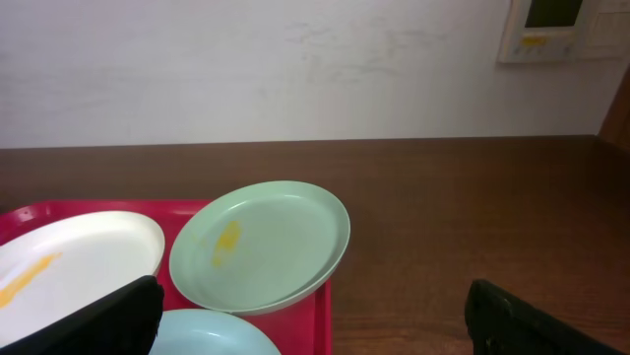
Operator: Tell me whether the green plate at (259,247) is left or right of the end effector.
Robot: I'm going with left.
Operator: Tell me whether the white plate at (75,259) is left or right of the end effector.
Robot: I'm going with left.
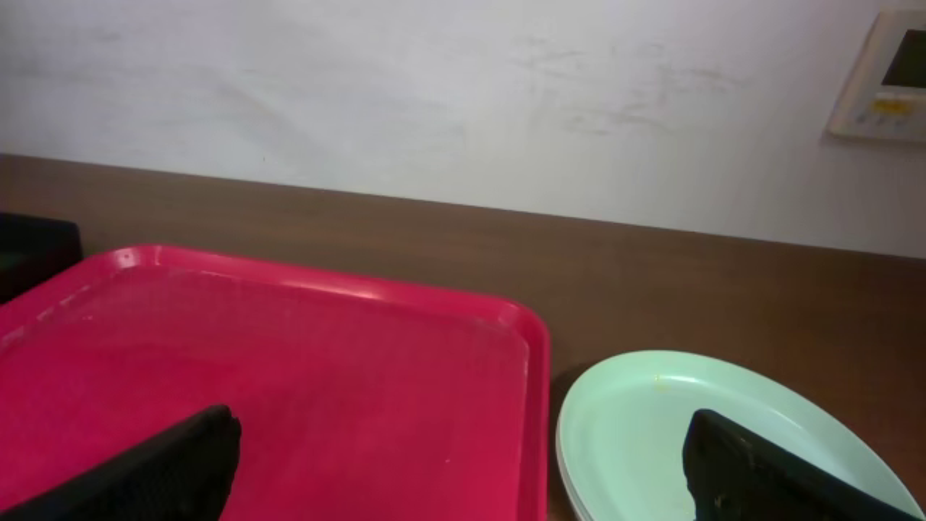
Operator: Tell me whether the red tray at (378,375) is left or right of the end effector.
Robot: I'm going with left.
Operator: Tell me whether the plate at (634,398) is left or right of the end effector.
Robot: I'm going with right.
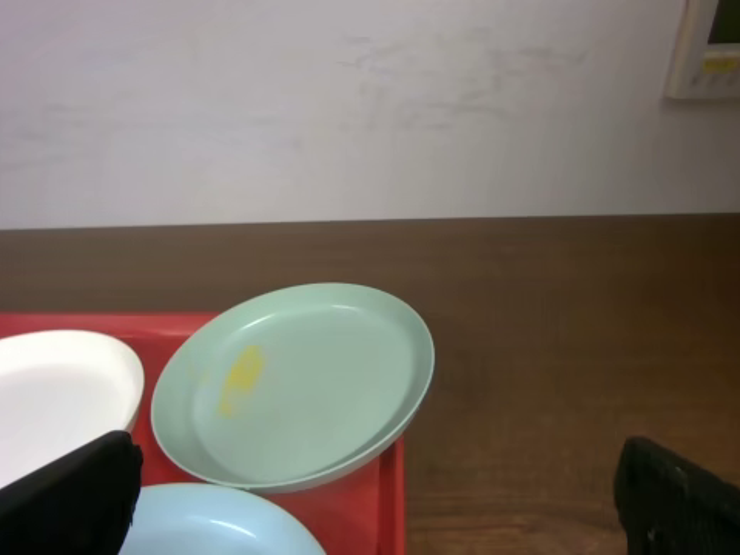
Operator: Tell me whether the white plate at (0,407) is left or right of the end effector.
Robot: I'm going with left.
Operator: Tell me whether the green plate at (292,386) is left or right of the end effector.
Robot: I'm going with left.
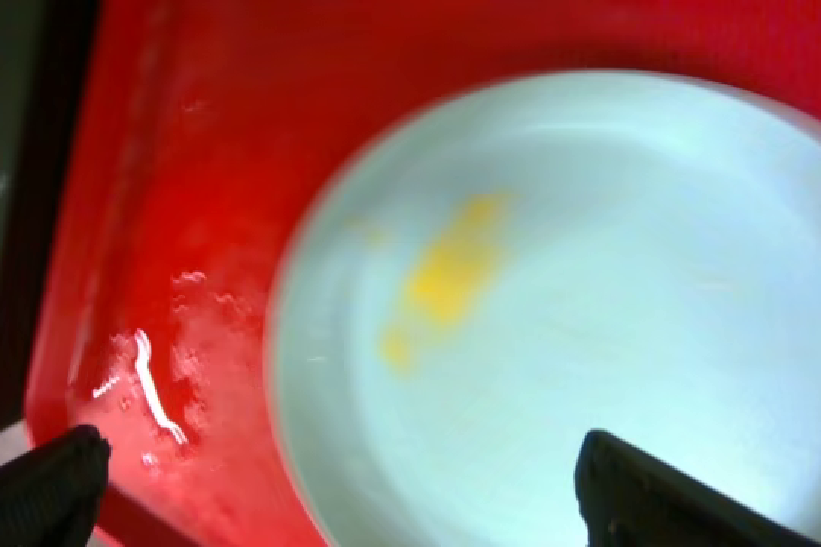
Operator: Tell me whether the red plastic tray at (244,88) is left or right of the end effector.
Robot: I'm going with left.
